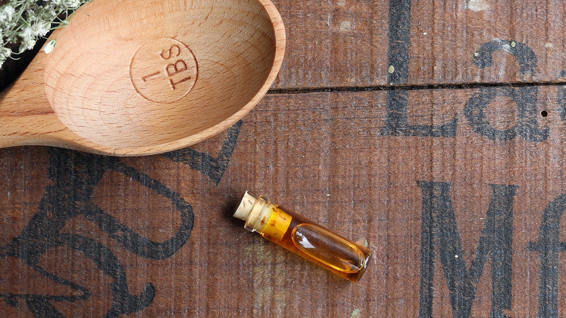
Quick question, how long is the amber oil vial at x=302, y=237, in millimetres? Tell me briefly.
About 35 mm, I think.
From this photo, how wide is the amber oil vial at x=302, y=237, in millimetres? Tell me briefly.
Best guess: 9 mm.
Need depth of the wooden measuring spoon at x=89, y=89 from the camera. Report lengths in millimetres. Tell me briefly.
Depth: 227 mm.
